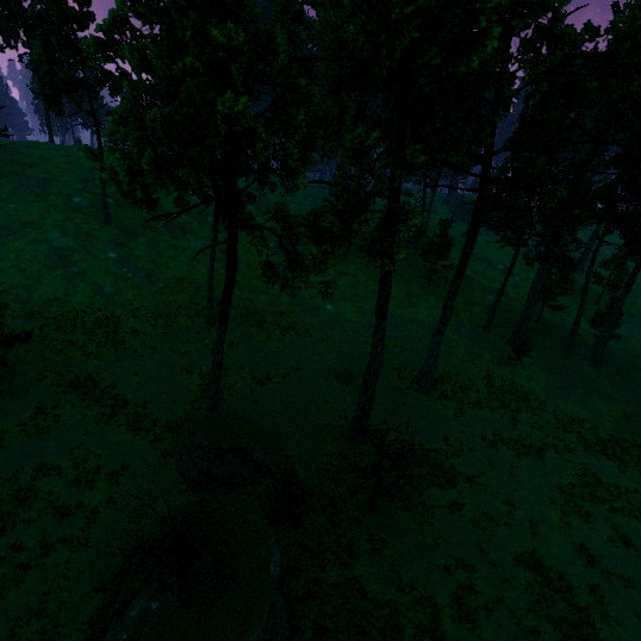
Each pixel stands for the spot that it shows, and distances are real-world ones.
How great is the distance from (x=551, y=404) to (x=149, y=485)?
106 feet

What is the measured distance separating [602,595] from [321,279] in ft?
125

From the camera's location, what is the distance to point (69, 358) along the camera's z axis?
29.0 m

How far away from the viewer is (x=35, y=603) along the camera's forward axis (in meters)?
14.1

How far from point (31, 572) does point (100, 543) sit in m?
2.56

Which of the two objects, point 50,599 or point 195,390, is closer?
point 50,599

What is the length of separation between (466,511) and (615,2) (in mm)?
37193

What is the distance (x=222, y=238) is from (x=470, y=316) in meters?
33.4

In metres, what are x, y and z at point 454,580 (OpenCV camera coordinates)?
(6.03, 11.78, 16.85)

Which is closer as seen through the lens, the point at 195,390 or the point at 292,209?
the point at 195,390

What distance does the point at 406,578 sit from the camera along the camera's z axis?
54.7 ft

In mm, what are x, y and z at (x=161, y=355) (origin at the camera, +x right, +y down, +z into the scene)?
(-13108, 2930, 30848)

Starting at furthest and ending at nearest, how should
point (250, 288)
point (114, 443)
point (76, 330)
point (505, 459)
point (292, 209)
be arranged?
point (292, 209) > point (250, 288) > point (76, 330) > point (505, 459) > point (114, 443)

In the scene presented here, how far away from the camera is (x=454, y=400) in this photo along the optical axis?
101 feet

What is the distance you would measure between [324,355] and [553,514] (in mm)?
19795

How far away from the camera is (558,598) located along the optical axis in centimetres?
1669

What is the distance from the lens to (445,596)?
16165 millimetres

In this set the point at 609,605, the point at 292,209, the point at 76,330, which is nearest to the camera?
the point at 609,605

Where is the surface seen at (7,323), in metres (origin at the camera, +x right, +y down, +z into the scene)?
(-25.30, 0.28, 30.08)

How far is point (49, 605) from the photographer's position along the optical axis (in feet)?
46.2

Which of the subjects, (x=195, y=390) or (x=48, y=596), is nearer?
(x=48, y=596)

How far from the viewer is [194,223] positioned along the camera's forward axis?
52.3 meters

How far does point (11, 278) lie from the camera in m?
34.1
